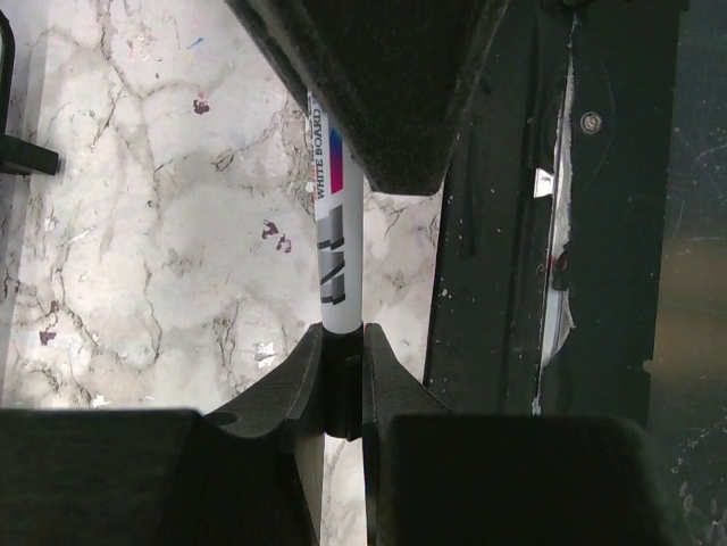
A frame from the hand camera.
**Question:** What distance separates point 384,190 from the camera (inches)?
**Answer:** 3.1 inches

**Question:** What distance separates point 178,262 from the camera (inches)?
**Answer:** 9.6 inches

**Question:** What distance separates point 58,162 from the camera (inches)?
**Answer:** 9.6 inches

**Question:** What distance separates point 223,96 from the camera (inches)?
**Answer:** 9.7 inches

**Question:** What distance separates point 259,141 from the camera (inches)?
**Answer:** 9.7 inches

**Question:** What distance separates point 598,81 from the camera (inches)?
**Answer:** 9.7 inches

